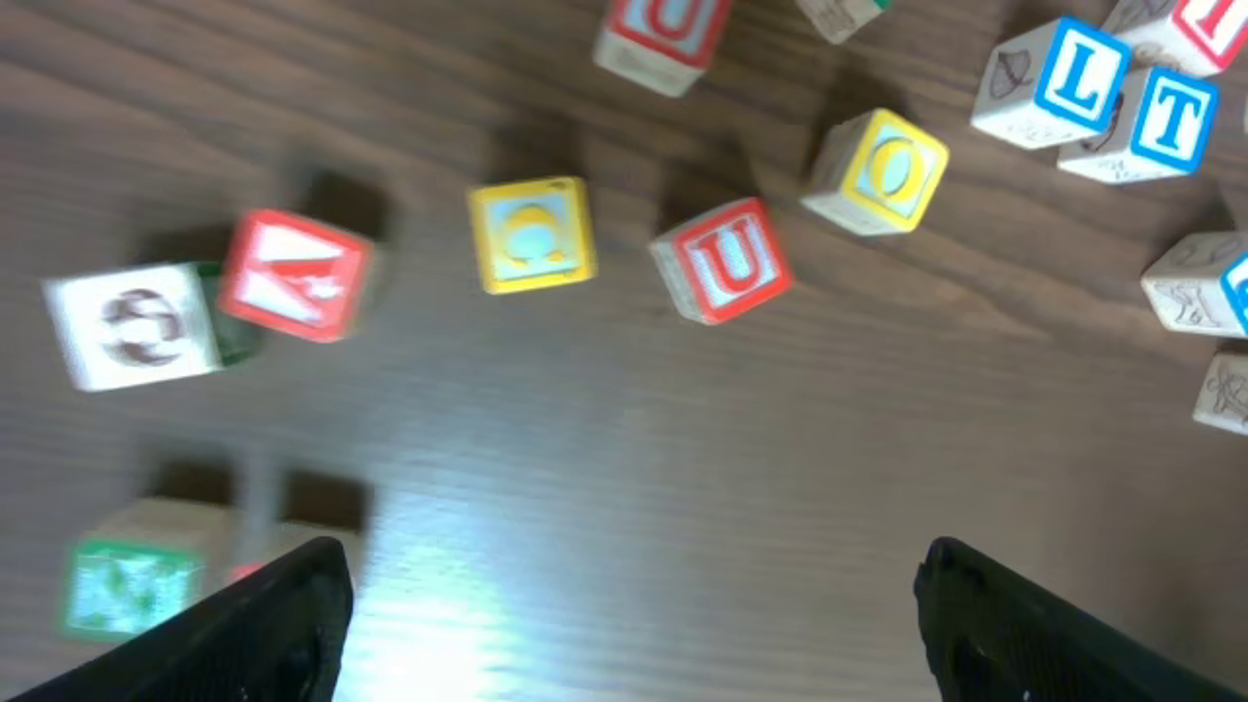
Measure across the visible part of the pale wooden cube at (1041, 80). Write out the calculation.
Actual size ≈ 4.1 cm
Opposite edges: (990, 63), (1111, 105)
Size in the image = √((1111 − 990)² + (105 − 63)²) = 128 px
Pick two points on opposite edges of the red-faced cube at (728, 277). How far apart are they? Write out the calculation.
Actual size ≈ 3.1 cm
Opposite edges: (702, 217), (744, 311)
Size in the image = √((744 − 702)² + (311 − 217)²) = 103 px
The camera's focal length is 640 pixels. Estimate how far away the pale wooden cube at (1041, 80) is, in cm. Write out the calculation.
Distance from the camera = focal length × actual size ÷ size in the image = 640 × 4.1 ÷ 128 = 20.5 cm
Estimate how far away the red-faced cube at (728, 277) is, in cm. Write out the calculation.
Distance from the camera = focal length × actual size ÷ size in the image = 640 × 3.1 ÷ 103 = 19.3 cm
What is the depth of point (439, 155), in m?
0.200
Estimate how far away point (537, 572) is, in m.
0.226
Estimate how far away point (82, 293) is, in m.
0.161
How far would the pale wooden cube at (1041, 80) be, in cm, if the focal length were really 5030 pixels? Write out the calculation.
Distance from the camera = focal length × actual size ÷ size in the image = 5030 × 4.1 ÷ 128 = 161.1 cm
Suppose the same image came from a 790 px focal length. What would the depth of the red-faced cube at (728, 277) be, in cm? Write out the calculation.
Distance from the camera = focal length × actual size ÷ size in the image = 790 × 3.1 ÷ 103 = 23.8 cm
